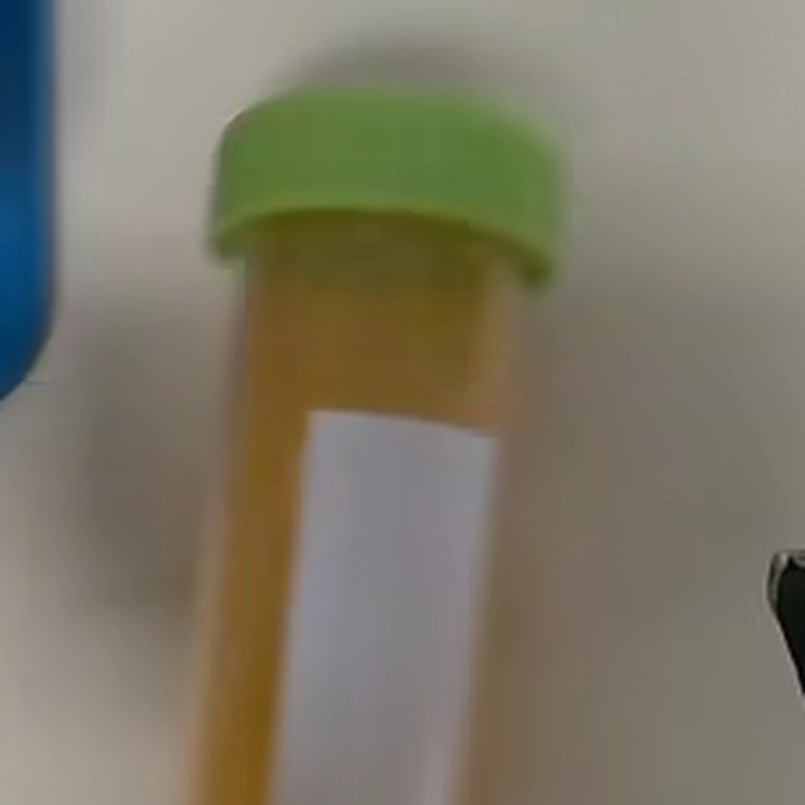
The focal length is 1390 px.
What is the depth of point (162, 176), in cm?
15.4
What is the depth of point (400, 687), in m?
0.121
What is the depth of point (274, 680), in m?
0.123
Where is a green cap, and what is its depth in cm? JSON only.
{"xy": [460, 162], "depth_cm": 12.0}
